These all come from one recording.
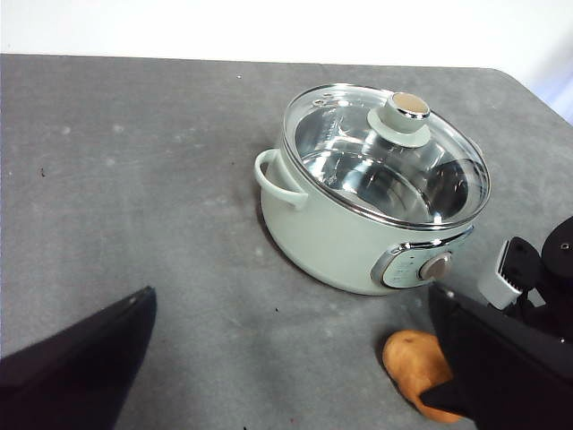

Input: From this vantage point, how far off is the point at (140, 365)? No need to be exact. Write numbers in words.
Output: twelve centimetres
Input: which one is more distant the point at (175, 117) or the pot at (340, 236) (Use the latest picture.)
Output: the point at (175, 117)
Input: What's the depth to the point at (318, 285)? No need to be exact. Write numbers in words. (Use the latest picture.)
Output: forty-eight centimetres
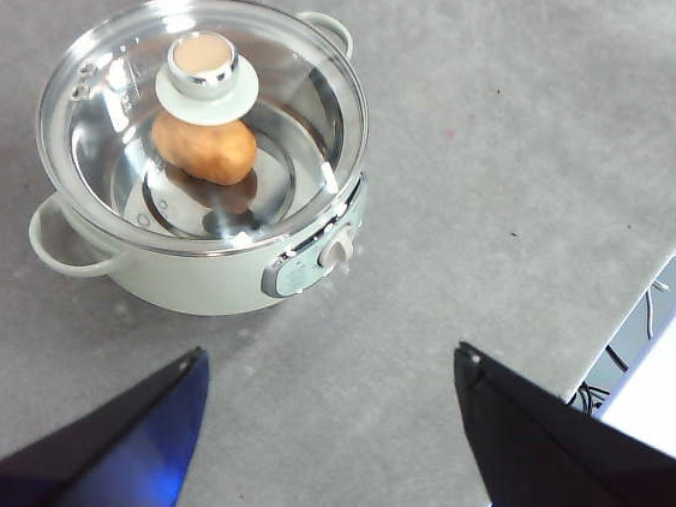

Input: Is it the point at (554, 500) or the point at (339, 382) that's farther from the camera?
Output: the point at (339, 382)
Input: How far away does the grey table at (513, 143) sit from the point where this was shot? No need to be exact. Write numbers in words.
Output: sixty centimetres
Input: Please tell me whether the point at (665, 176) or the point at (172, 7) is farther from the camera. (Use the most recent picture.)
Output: the point at (665, 176)
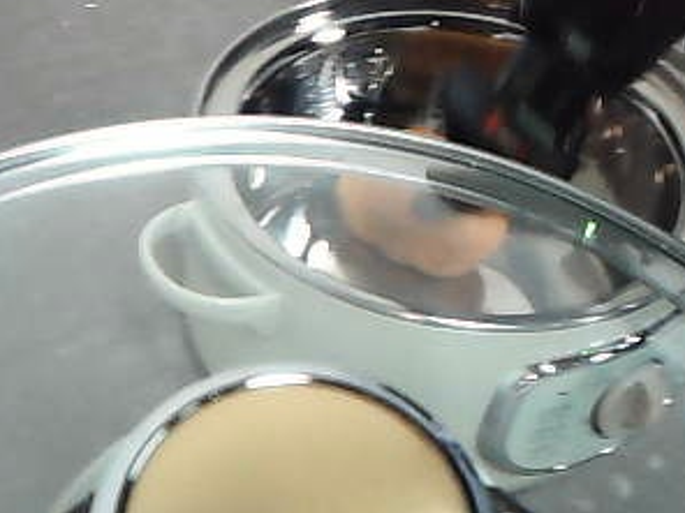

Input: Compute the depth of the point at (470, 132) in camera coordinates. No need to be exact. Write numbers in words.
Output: forty-five centimetres
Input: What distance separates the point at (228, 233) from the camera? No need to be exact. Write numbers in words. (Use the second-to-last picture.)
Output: forty-nine centimetres
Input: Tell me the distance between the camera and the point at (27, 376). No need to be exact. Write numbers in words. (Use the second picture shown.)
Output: forty-four centimetres
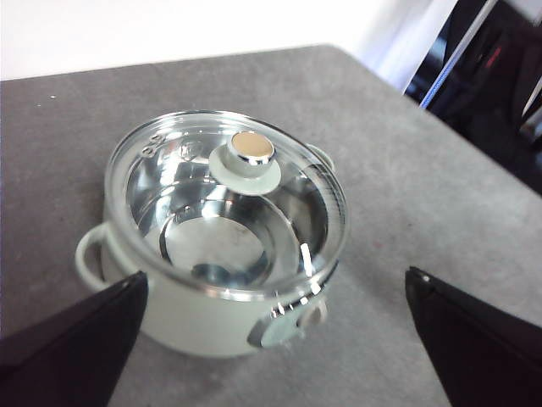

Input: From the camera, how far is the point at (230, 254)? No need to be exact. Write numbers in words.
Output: forty-seven centimetres
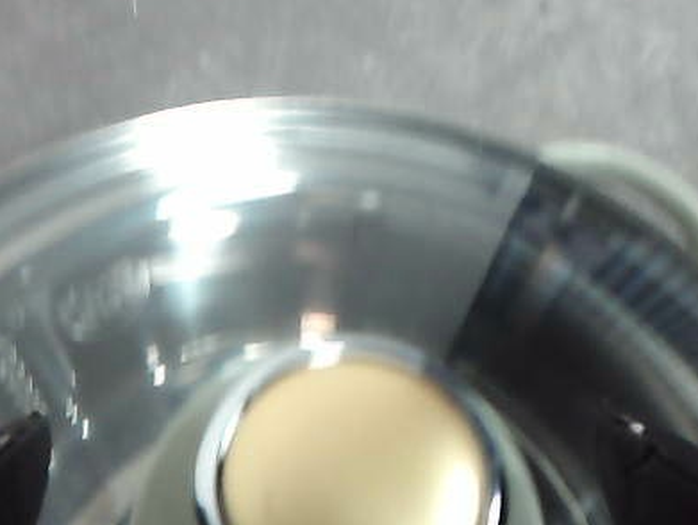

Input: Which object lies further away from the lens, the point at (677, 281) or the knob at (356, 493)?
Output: the point at (677, 281)
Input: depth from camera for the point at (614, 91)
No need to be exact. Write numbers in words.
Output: forty-four centimetres
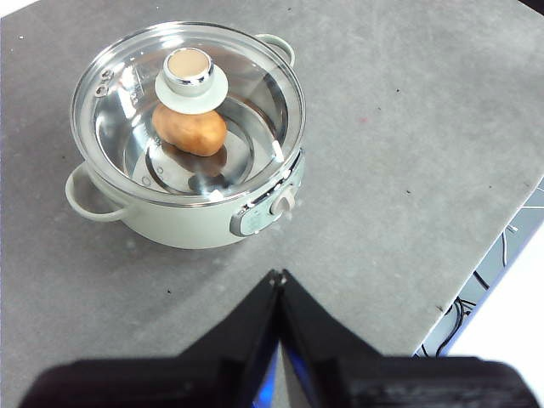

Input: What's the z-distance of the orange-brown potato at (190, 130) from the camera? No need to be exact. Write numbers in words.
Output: forty-five centimetres
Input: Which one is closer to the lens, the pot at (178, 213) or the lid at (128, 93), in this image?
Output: the pot
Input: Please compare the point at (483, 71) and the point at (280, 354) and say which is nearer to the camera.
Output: the point at (280, 354)
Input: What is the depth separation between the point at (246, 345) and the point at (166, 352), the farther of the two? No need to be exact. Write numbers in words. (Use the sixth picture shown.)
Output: thirty-five centimetres
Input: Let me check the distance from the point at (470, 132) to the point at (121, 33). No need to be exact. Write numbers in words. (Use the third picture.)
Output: thirty-nine centimetres
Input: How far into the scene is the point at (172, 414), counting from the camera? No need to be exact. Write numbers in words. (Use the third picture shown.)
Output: eleven centimetres
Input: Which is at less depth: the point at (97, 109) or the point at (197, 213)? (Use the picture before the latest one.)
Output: the point at (197, 213)
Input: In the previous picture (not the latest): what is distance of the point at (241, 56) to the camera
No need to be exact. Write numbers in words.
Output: forty-three centimetres
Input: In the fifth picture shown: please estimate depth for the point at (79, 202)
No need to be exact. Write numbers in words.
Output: twenty centimetres
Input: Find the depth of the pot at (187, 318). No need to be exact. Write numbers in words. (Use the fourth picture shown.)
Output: thirty-three centimetres
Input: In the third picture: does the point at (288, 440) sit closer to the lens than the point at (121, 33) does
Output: yes
